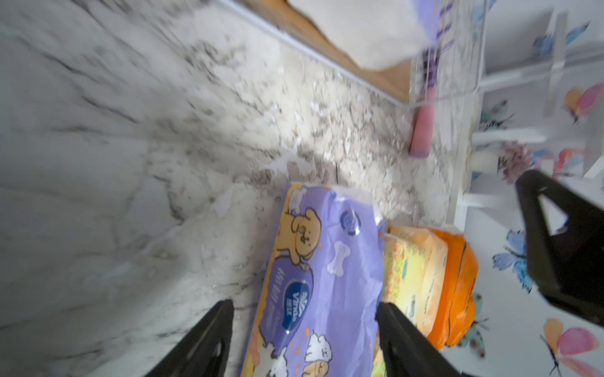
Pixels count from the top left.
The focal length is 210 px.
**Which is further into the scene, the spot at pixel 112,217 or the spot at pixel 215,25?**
The spot at pixel 215,25.

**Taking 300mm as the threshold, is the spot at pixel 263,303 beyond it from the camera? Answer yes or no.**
No.

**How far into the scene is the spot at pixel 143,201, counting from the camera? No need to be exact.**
95mm.

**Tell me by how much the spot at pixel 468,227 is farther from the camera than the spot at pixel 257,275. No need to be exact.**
487mm.

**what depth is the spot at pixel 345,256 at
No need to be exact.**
130mm.

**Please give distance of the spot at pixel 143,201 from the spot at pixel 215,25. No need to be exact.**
90mm.

